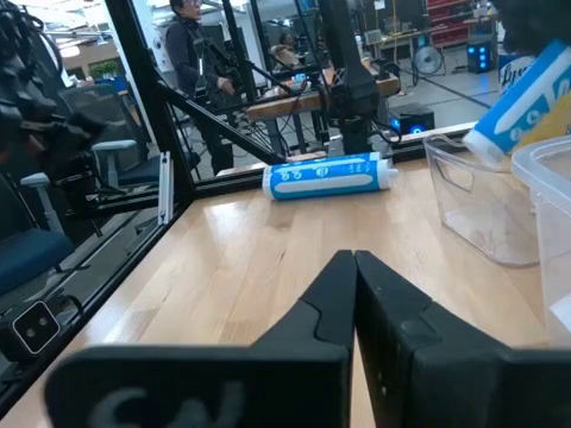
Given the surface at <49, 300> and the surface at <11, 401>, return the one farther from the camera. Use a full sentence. As for the surface at <49, 300> and the surface at <11, 401>, the farther away is the surface at <49, 300>.
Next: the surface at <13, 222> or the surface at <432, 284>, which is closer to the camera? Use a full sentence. Out of the surface at <13, 222> and the surface at <432, 284>, closest to the camera is the surface at <432, 284>.
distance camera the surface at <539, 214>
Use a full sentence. The surface at <539, 214> has a depth from the camera of 235 mm.
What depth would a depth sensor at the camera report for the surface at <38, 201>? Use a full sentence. Seen from the camera, the surface at <38, 201> lies at a depth of 2002 mm.
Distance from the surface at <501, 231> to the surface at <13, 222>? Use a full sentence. The distance of the surface at <13, 222> from the surface at <501, 231> is about 2192 mm.
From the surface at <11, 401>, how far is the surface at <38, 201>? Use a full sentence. Measured in 3D, the distance from the surface at <11, 401> to the surface at <38, 201> is 1910 mm.
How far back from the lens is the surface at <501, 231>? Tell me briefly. The depth of the surface at <501, 231> is 356 mm.
